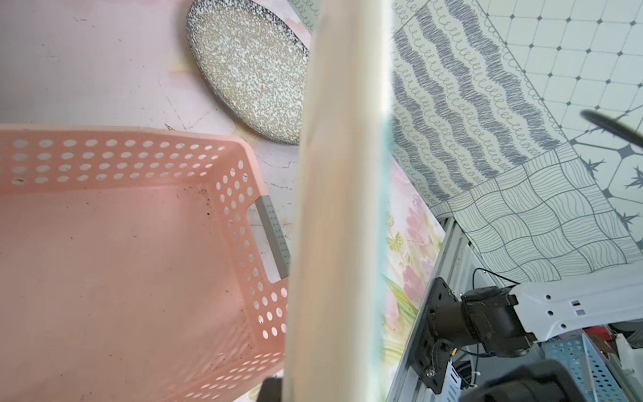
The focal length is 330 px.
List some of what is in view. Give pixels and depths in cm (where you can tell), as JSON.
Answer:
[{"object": "plate", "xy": [337, 177]}, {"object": "pink perforated basket", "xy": [31, 278], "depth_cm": 24.2}]

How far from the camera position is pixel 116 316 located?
0.889 ft

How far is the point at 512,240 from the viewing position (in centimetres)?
79.0

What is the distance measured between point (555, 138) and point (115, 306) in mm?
761

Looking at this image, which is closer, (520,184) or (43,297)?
(43,297)

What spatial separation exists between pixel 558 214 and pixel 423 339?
16.17 inches

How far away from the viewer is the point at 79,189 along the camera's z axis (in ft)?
0.946

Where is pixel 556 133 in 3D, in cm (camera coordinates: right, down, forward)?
(43.5, -11.7, 66.8)

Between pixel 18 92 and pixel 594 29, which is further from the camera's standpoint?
pixel 594 29

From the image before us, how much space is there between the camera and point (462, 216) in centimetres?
82.0

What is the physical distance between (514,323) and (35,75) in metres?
0.614

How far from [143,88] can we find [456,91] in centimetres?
59.5

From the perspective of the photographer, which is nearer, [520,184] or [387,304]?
[387,304]

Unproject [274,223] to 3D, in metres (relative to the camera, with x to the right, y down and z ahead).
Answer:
(-0.049, 0.021, 0.329)

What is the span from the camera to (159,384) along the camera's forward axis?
0.893 feet

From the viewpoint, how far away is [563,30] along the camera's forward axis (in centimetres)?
60.3

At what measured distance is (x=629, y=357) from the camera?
3.737 ft

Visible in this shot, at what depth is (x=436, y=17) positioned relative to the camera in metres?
0.679
